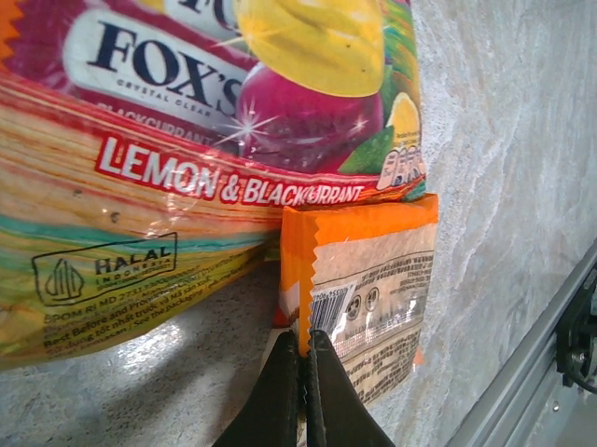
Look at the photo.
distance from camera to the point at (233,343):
0.104 meters
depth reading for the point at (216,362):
0.102 meters
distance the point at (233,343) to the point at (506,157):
0.201 meters
